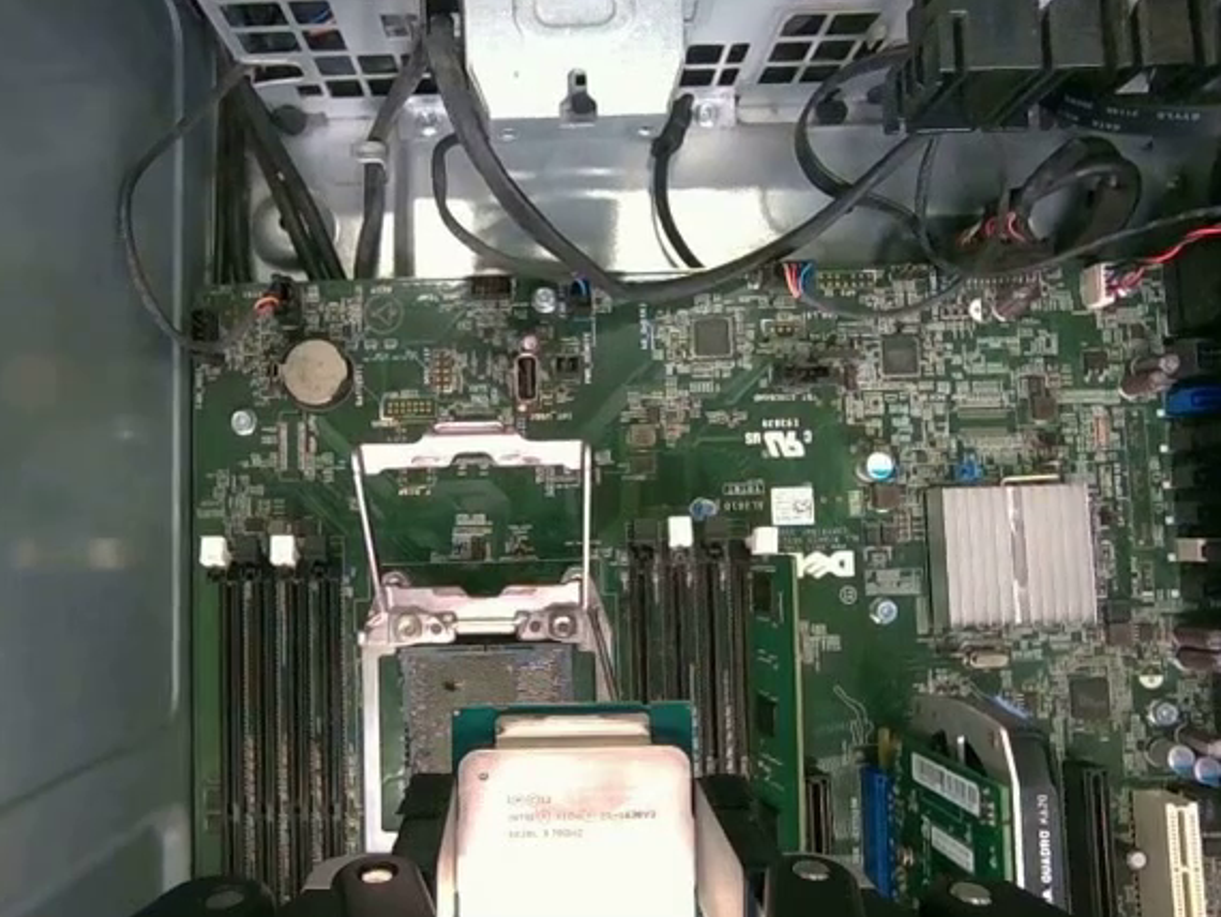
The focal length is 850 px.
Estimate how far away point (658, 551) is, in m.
0.255
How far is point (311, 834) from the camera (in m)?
0.253
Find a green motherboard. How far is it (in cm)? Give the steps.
Position in the image: (772, 442)
Edge pixels: (194, 591), (1166, 555)
Apparent span = √((1166 - 194)² + (591 - 555)²) = 973 px
True span ≈ 29.7 cm
Depth = focal length · true span / apparent span = 850 · 29.7 / 973 = 25.9 cm
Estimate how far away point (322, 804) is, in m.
0.253
